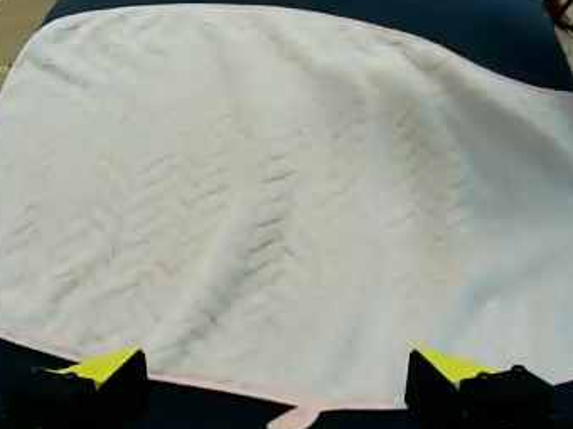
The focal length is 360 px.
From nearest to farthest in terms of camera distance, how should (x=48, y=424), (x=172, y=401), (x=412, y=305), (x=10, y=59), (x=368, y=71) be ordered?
(x=48, y=424) < (x=172, y=401) < (x=412, y=305) < (x=368, y=71) < (x=10, y=59)

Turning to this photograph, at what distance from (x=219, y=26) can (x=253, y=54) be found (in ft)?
0.163

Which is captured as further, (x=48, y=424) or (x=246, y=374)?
(x=246, y=374)

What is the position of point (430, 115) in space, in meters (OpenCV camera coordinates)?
(0.128, -0.088, 0.289)

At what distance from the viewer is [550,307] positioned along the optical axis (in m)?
0.254

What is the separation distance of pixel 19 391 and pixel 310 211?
0.723 ft

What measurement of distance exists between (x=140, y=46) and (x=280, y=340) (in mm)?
281

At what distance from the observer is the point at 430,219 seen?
265 millimetres

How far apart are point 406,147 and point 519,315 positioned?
0.176 meters

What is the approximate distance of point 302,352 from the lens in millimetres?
232

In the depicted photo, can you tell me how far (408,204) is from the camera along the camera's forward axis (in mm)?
267

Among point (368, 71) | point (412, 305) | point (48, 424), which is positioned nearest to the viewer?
point (48, 424)

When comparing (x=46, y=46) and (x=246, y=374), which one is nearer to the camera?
(x=246, y=374)

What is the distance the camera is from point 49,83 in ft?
0.883

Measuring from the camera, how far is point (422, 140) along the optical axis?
0.282m

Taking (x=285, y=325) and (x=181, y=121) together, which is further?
(x=181, y=121)

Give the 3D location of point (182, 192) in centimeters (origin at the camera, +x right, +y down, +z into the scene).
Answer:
(-7.6, -1.6, 25.6)

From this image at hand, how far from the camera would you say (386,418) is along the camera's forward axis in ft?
0.733

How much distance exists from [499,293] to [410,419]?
125 millimetres

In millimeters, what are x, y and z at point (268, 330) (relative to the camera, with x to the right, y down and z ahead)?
(-12, 79, 235)

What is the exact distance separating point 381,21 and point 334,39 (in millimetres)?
68

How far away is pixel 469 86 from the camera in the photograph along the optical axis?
0.297 meters

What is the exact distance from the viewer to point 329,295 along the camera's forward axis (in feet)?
0.804
